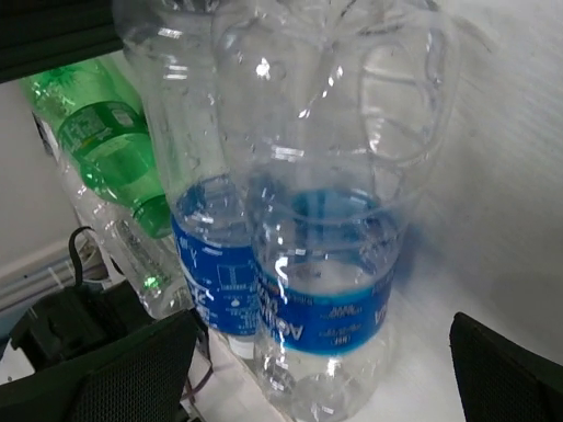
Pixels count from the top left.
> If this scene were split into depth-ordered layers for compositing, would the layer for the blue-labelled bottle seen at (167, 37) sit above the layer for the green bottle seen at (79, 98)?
yes
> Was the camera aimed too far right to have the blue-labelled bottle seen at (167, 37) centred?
yes
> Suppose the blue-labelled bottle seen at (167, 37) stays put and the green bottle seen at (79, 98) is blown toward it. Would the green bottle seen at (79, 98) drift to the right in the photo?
yes
